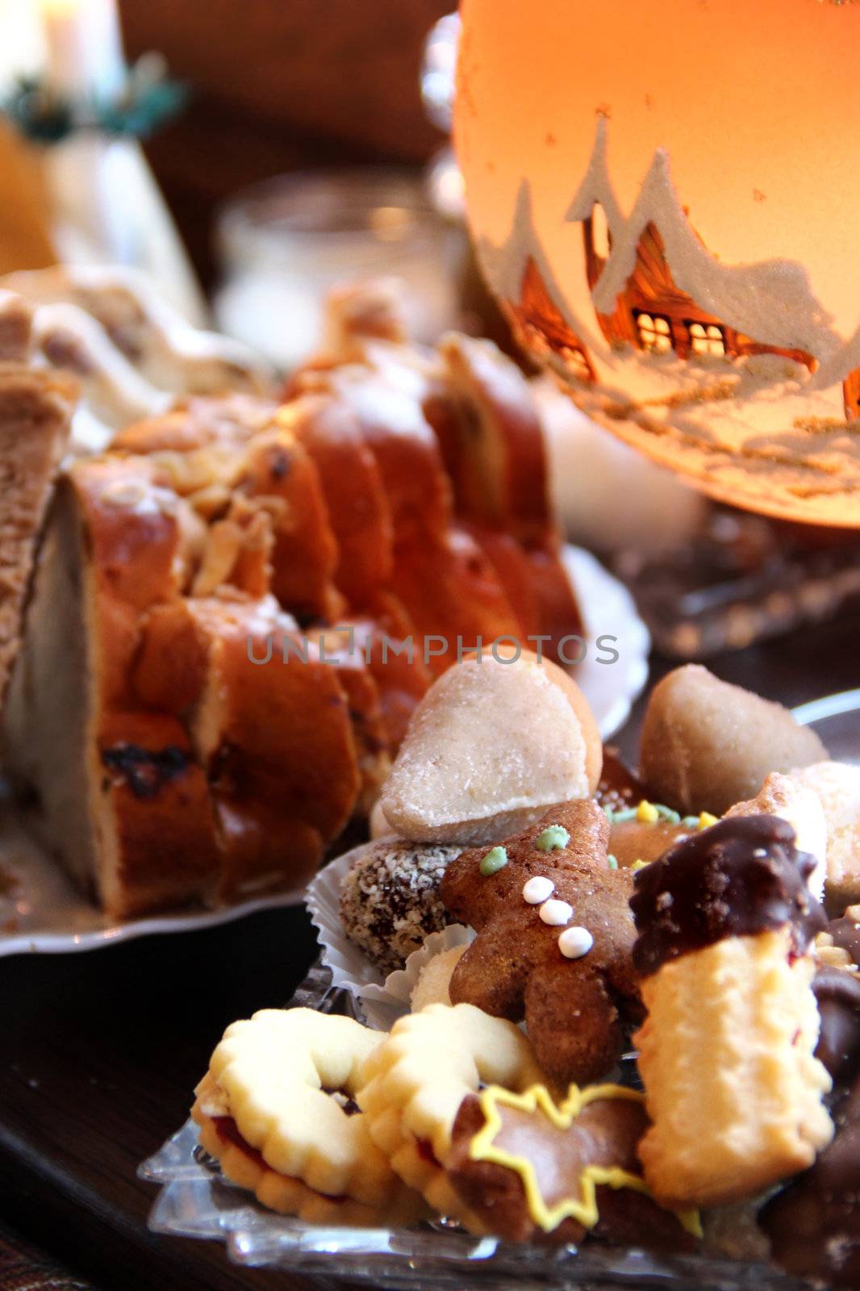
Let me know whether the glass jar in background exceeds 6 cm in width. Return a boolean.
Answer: True
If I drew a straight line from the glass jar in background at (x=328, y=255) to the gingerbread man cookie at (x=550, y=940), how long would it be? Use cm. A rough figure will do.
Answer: 48
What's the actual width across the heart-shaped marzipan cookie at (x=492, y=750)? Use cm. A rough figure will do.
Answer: 4
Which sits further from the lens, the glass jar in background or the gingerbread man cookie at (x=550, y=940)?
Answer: glass jar in background
